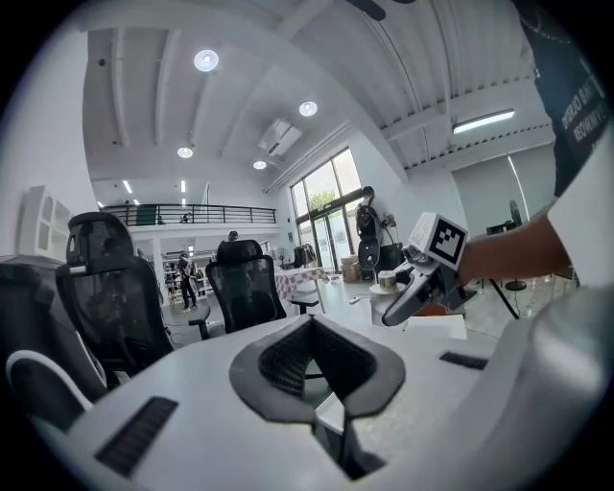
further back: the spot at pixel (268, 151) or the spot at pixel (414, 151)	The spot at pixel (268, 151)
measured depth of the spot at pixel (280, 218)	6.7 m
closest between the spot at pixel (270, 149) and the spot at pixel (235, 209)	The spot at pixel (270, 149)
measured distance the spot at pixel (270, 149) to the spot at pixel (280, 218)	3.1 m
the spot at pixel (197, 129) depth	3.6 m
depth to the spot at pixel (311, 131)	4.6 m
